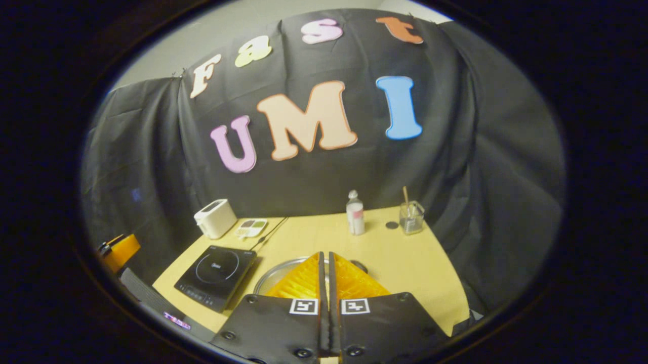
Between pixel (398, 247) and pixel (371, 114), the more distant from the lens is pixel (371, 114).
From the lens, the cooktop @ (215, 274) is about 14.6 inches away.
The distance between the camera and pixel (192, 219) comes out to 27.8 inches.
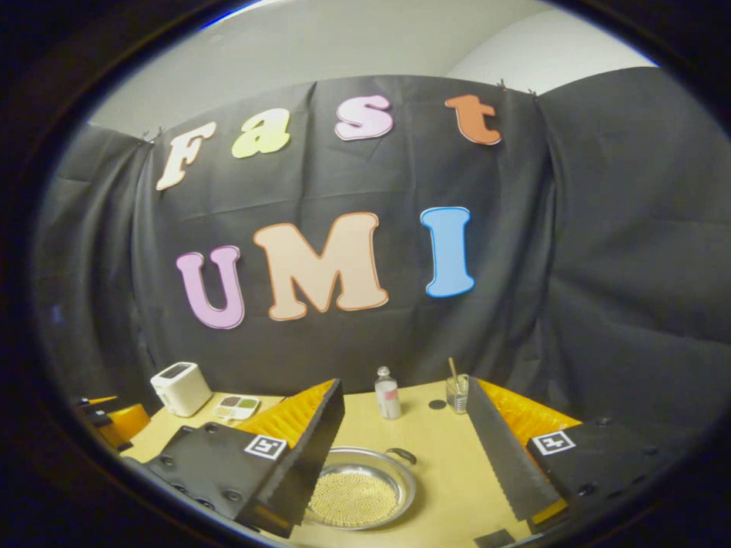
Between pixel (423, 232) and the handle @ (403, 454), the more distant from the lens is pixel (423, 232).
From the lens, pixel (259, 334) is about 29.2 inches away.
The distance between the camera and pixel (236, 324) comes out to 28.5 inches.
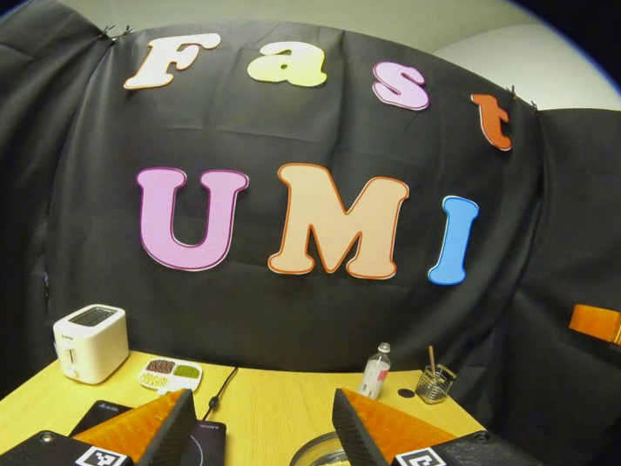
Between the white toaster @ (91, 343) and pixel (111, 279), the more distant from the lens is pixel (111, 279).
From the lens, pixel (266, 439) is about 15.2 inches away.
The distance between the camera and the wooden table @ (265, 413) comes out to 18.7 inches.
